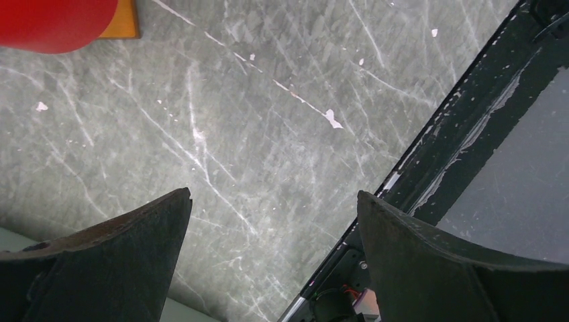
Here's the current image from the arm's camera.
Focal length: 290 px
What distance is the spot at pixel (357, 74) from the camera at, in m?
about 0.384 m
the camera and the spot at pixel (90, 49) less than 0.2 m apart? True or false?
false
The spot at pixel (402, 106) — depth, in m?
about 0.405 m
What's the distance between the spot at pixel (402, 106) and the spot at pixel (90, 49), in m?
about 0.402 m
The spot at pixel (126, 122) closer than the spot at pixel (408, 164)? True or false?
true
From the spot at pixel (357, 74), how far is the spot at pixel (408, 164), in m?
about 0.156 m
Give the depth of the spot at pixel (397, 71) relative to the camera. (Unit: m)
about 0.391 m
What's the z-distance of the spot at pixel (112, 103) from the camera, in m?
about 0.354 m
